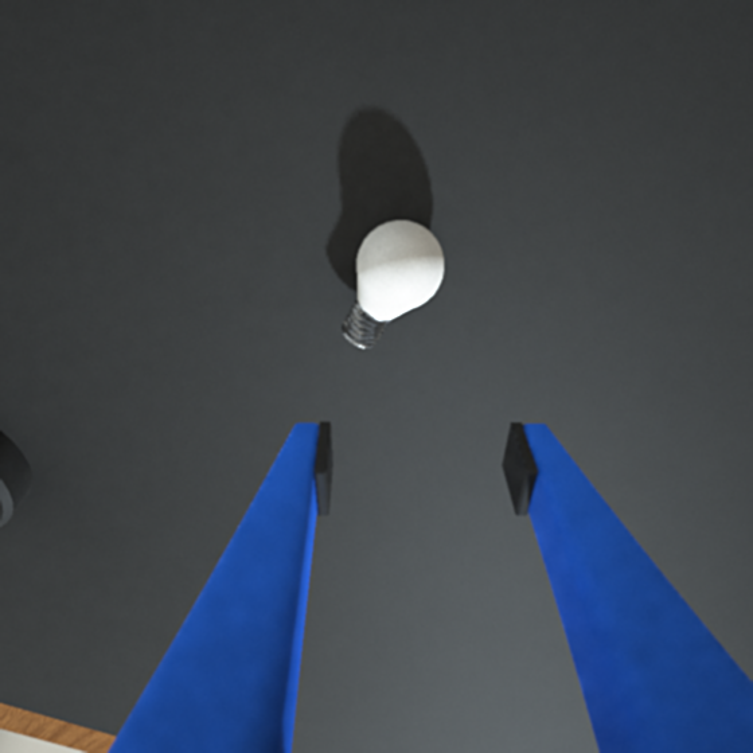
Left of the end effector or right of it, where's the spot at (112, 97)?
Relative to the end effector, the spot at (112, 97) falls on the left.
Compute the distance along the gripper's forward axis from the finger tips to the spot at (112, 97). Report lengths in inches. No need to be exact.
The axial distance from the jaws to the spot at (112, 97) is 4 inches.
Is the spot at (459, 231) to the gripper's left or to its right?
Measured against the claw, the spot at (459, 231) lies right.
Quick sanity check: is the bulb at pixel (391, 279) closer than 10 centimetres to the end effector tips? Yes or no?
Yes
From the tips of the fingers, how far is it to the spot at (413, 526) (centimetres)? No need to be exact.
Measured from the fingertips, the spot at (413, 526) is 18 centimetres away.
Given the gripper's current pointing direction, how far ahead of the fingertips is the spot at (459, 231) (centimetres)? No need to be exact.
The forward offset of the spot at (459, 231) from the gripper's fingertips along the gripper's pointing direction is 9 centimetres.
